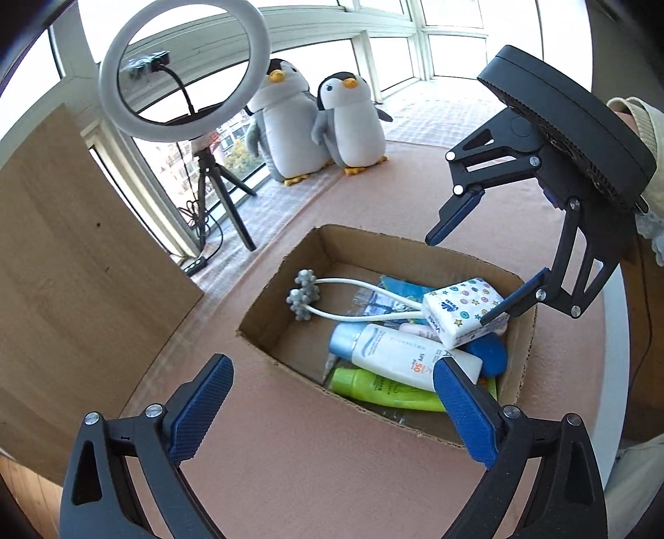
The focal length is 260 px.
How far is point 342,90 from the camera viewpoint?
0.421 m

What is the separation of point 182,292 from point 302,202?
0.996ft

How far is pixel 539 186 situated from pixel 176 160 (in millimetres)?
790

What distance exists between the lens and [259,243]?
0.478 metres

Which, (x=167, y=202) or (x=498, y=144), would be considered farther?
(x=167, y=202)

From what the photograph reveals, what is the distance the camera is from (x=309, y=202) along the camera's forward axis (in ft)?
1.713

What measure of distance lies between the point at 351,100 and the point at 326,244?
1.093 feet

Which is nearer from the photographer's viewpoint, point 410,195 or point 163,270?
point 163,270

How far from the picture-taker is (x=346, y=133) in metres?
0.485

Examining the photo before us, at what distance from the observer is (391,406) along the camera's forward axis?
0.231m

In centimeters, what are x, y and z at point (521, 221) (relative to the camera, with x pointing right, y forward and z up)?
(33.1, 35.4, 10.7)

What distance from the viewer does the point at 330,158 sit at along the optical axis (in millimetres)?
596

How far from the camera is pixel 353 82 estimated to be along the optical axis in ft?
1.358

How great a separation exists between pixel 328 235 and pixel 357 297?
0.322 feet

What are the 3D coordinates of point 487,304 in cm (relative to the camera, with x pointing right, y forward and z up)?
(15.2, 22.0, -2.3)

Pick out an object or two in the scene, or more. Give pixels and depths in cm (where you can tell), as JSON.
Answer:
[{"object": "pale blue cap", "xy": [348, 341], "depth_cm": 26.2}, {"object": "open brown cardboard box", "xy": [286, 361]}, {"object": "lime green tube", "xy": [386, 390], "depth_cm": 23.5}]

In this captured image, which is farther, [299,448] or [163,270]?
[163,270]

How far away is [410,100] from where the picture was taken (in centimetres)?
90.2
